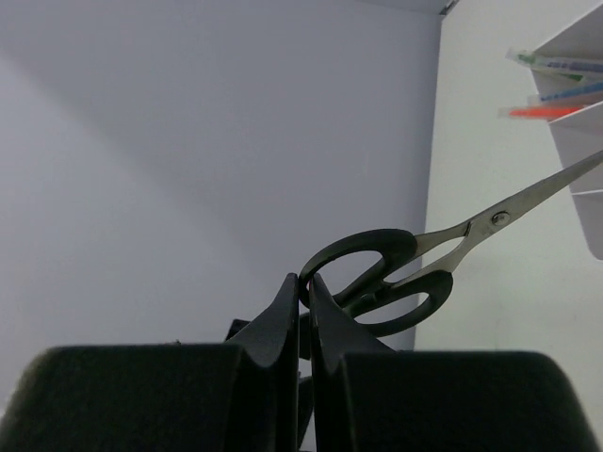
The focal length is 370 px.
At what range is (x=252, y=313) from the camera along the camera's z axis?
760mm

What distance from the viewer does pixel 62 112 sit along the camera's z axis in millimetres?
718

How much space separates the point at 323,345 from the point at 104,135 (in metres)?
0.796

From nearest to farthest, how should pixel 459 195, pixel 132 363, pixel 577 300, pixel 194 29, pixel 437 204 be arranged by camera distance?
pixel 132 363
pixel 577 300
pixel 459 195
pixel 437 204
pixel 194 29

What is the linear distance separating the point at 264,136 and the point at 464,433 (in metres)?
0.769

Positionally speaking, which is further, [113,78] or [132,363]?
[113,78]

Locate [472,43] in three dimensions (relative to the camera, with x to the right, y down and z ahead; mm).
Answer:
(275, -317, 617)

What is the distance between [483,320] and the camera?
0.514 m

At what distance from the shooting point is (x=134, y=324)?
0.736 m

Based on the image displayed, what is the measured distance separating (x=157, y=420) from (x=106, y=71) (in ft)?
2.833

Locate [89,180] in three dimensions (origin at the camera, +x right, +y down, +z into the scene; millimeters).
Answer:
(-434, -101, 724)

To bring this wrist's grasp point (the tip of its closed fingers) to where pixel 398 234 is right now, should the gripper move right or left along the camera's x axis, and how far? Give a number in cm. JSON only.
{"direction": "right", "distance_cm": 3.3}

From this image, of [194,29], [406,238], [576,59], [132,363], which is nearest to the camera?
[132,363]

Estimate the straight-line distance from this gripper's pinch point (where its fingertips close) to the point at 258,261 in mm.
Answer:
621

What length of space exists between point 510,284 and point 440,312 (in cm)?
19.4

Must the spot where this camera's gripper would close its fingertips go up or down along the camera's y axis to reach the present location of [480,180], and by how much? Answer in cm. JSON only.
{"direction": "up", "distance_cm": 9.6}

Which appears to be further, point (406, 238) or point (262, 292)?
point (262, 292)

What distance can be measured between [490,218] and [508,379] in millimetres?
132

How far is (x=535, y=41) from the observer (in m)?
0.459

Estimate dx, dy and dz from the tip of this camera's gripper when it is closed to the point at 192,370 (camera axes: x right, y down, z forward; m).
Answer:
(-0.009, -0.006, -0.117)

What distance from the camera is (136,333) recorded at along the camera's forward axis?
73.6 centimetres

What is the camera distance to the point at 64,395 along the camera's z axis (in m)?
0.031

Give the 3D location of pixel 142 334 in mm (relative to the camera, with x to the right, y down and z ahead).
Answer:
(-333, 206, 737)

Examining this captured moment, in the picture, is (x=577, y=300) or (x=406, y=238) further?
(x=577, y=300)

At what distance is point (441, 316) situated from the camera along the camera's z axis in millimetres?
638

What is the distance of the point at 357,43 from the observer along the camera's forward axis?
778mm

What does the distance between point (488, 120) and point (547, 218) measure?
0.206 m
